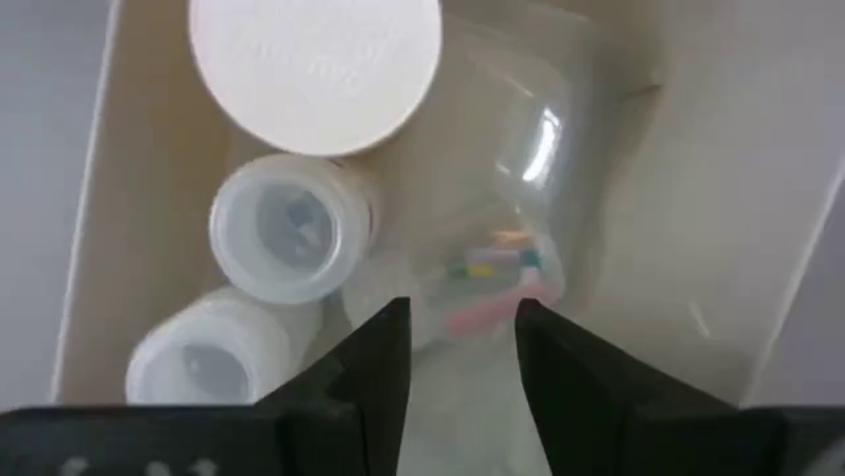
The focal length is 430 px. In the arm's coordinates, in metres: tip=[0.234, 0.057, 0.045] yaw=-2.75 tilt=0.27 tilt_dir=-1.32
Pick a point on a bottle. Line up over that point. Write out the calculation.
Bottle: at (482, 251)
Where the gripper would land: (449, 282)
Offset right in the picture ≈ 0.012 m
Offset up in the picture ≈ 0.011 m
Picture right, in the arm's axes = (cos(yaw), sin(yaw)) = (cos(-2.75), sin(-2.75)) = (-0.924, -0.382)
Picture up, in the arm's axes = (-sin(yaw), cos(yaw)) = (0.382, -0.924)
Move = offset right × picture right + offset up × picture up = 0.012 × (-0.924, -0.382) + 0.011 × (0.382, -0.924) = (-0.007, -0.015) m
Goal = tip + move = (0.234, 0.057) + (-0.007, -0.015) = (0.227, 0.042) m
Distance to move = √((-0.007)² + (-0.015)²) = 0.017 m
Lined up before moving (within 0.02 m)? 0.017 < 0.02, so yes
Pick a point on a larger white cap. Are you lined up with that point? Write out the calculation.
Larger white cap: at (314, 66)
Where the gripper would land: (449, 282)
Offset right in the picture ≈ -0.032 m
Offset up in the picture ≈ 0.056 m
Picture right, in the arm's axes = (cos(yaw), sin(yaw)) = (cos(-2.75), sin(-2.75)) = (-0.924, -0.382)
Picture up, in the arm's axes = (-sin(yaw), cos(yaw)) = (0.382, -0.924)
Move = offset right × picture right + offset up × picture up = -0.032 × (-0.924, -0.382) + 0.056 × (0.382, -0.924) = (0.051, -0.040) m
Goal = tip + move = (0.234, 0.057) + (0.051, -0.040) = (0.285, 0.017) m
Distance to move = √(0.051² + (-0.040)²) = 0.065 m
Lined up (within 0.02 m)? 0.065 ≥ 0.02, so no
